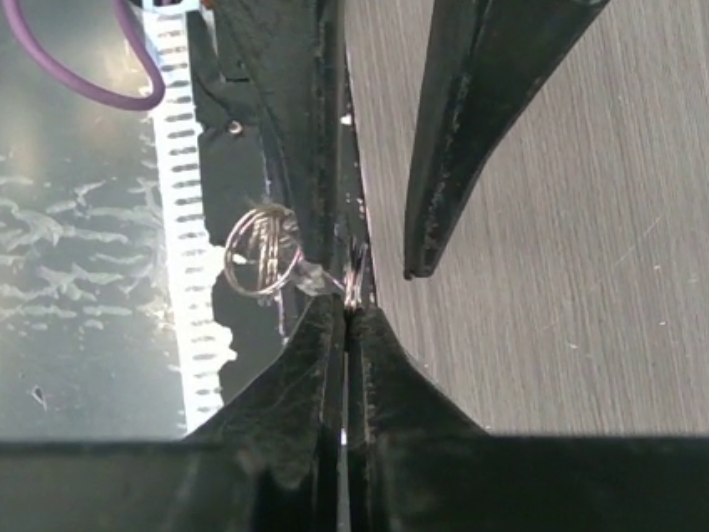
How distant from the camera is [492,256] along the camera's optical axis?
45.1 cm

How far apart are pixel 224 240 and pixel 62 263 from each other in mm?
107

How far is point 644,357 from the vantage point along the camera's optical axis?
0.445 m

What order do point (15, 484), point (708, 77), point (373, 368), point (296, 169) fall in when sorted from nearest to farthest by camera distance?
point (15, 484) → point (373, 368) → point (296, 169) → point (708, 77)

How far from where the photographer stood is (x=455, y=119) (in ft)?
0.374

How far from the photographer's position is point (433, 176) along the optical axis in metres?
0.126

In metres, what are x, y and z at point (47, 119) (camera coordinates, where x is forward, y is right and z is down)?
(0.467, -0.200, -0.096)

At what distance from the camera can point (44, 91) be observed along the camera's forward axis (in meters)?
0.468

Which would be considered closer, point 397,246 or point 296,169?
point 296,169

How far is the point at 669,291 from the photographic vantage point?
0.444 m

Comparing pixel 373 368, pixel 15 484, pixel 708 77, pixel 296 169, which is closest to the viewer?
pixel 15 484

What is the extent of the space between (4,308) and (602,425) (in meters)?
0.386

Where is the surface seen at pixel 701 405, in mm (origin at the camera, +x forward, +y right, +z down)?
(443, 213, 85)

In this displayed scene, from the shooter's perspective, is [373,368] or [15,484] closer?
[15,484]

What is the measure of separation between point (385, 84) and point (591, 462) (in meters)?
0.438

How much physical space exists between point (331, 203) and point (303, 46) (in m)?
0.036

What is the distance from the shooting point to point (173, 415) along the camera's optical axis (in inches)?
18.24

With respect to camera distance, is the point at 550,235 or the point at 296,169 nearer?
the point at 296,169

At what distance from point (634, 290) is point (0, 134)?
1.369 feet

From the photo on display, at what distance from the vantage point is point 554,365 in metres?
0.449

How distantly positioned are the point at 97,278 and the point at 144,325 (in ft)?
0.141

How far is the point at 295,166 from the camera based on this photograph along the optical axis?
0.123 metres

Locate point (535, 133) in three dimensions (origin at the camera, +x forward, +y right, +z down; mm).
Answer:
(449, 114, -84)
